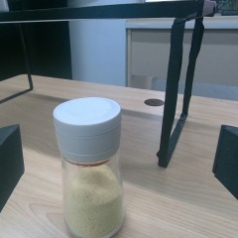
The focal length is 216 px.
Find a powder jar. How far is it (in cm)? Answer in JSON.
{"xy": [91, 169], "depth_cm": 21.5}
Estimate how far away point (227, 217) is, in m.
0.29
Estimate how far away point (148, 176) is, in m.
0.37
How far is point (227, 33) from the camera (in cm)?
143.9
